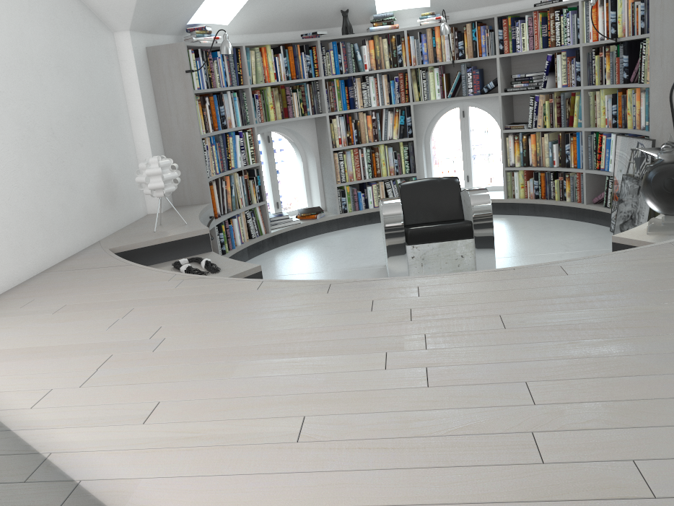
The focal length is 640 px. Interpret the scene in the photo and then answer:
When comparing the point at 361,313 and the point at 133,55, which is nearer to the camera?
the point at 361,313

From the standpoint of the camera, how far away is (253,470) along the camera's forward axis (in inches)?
61.0

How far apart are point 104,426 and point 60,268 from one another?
7.35 ft

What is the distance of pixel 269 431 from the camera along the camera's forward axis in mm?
1718

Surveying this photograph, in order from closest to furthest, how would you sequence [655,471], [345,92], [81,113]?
[655,471], [81,113], [345,92]

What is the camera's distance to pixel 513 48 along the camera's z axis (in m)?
6.35

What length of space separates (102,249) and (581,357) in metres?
3.24

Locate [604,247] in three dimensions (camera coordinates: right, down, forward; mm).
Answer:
(2216, -49, 5343)

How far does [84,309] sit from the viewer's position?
297cm

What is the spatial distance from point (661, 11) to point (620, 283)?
331 cm

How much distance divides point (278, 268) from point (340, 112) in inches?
78.8

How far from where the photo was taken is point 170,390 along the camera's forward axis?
6.64 ft

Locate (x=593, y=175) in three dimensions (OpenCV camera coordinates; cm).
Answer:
(244, -74, 611)

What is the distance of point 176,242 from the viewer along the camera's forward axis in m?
4.41

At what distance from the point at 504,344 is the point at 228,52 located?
397cm

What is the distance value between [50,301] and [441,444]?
2321 mm

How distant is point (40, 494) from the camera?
5.09 feet

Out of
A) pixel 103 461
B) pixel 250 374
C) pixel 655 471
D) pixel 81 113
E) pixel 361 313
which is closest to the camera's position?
pixel 655 471

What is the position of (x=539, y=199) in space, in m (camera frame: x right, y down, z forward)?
(2.08, -0.55, 6.61)

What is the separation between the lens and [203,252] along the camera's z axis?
451 cm

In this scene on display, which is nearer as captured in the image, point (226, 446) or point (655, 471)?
point (655, 471)

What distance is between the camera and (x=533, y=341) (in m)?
2.08
